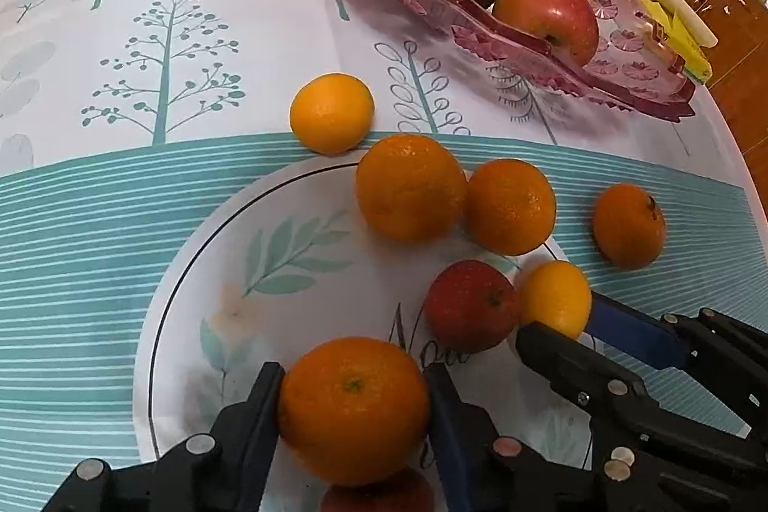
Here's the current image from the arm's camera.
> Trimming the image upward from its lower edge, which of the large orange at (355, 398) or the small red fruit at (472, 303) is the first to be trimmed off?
the large orange
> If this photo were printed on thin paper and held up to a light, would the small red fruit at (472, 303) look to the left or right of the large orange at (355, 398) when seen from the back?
left
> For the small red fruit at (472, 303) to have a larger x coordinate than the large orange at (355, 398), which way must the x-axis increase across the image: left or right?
right
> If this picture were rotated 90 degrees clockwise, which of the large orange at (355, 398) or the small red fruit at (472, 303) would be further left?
the large orange
